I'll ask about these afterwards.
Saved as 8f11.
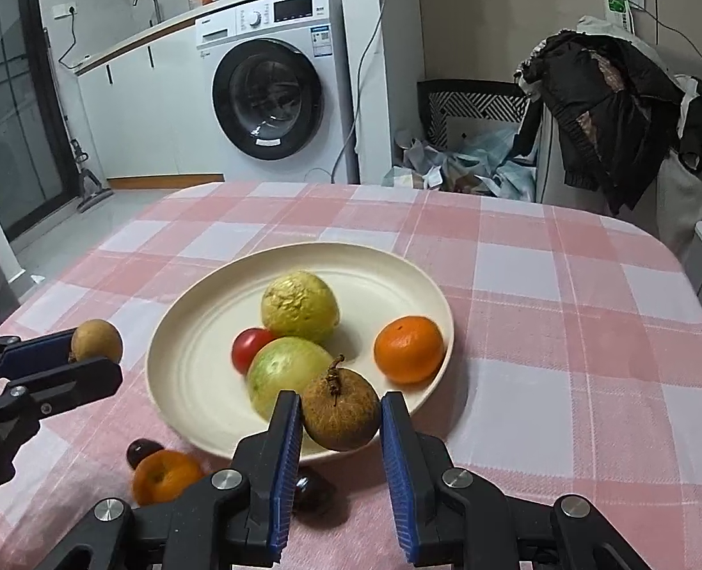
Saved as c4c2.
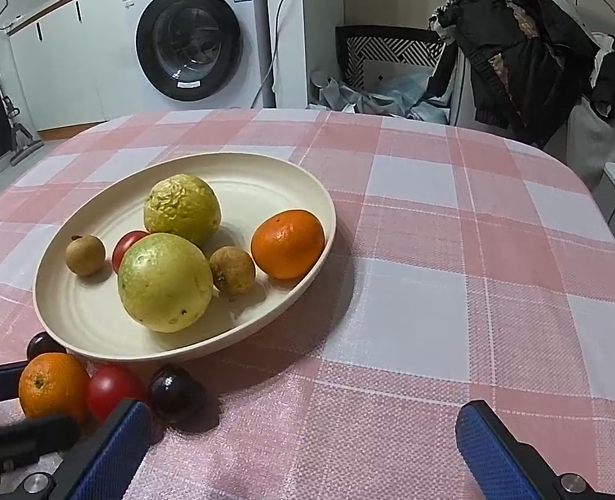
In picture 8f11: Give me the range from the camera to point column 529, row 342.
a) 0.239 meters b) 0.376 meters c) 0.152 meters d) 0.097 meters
a
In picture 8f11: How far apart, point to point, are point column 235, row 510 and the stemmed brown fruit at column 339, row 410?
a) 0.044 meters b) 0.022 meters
a
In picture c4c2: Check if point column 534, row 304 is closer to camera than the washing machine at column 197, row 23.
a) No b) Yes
b
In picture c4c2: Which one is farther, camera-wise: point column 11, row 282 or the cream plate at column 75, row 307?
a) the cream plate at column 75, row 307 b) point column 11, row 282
b
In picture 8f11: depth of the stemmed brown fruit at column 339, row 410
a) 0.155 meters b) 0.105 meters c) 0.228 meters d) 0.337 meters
b
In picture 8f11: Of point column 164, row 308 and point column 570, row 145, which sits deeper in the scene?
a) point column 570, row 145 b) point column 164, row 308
a
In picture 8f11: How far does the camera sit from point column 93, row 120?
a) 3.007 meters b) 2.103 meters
b
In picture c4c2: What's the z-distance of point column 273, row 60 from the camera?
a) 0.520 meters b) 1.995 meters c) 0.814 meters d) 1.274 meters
d
